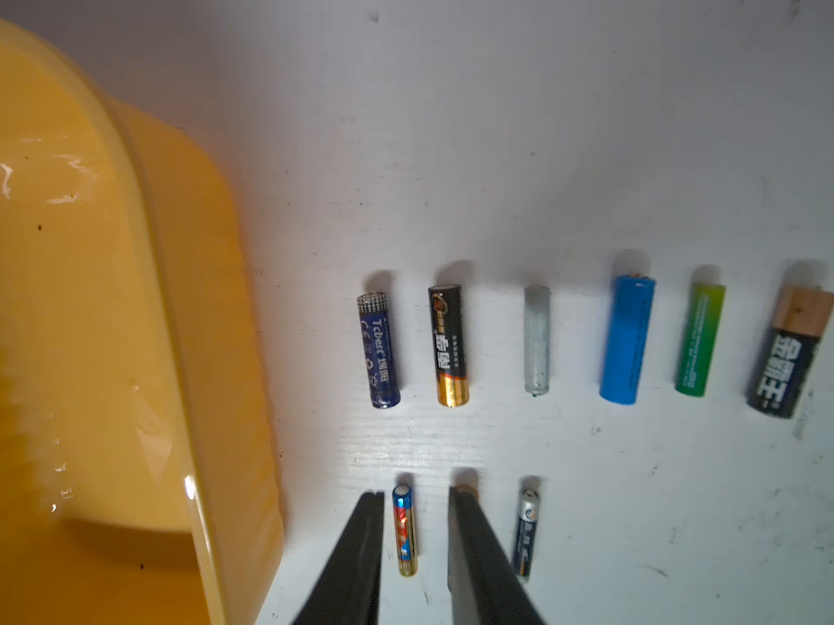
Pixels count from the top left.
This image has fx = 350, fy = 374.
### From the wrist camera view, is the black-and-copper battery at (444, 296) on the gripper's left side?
no

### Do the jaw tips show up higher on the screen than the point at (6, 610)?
yes

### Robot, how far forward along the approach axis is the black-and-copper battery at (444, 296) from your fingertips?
2.7 in

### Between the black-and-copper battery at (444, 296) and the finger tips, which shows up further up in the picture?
the black-and-copper battery at (444, 296)

